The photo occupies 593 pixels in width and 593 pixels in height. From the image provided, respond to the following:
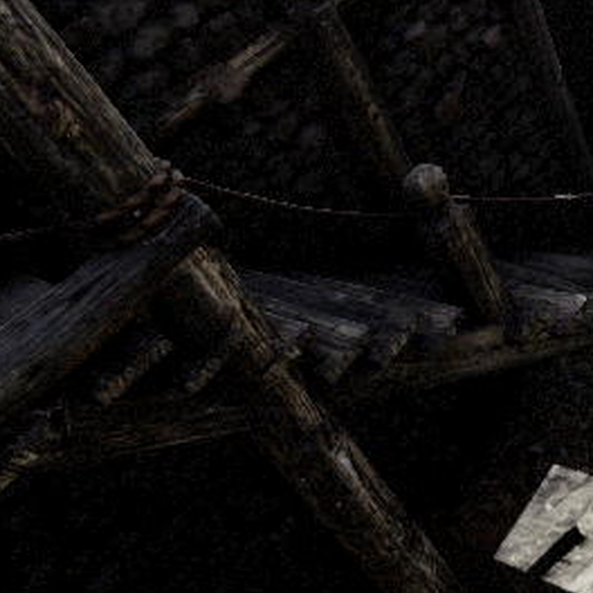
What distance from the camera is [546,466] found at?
23.9 feet

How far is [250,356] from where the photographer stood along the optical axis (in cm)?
364

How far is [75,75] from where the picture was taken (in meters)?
3.12

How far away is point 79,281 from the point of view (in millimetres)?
3261

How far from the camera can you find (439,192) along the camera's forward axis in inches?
167

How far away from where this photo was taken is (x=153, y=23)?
5.51 meters

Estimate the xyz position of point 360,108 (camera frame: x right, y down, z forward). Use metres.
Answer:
(0.60, -1.61, 6.28)

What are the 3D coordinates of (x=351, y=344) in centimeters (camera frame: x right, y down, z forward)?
(32, 27, 390)

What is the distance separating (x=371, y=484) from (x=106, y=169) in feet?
7.31

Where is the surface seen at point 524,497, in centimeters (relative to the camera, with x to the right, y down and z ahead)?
(241, 213, 717)

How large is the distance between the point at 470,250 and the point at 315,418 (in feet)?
4.82

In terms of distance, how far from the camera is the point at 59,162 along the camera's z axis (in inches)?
124

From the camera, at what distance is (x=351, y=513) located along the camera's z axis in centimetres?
413

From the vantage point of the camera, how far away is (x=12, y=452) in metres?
3.15

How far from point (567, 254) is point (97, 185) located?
18.8 ft
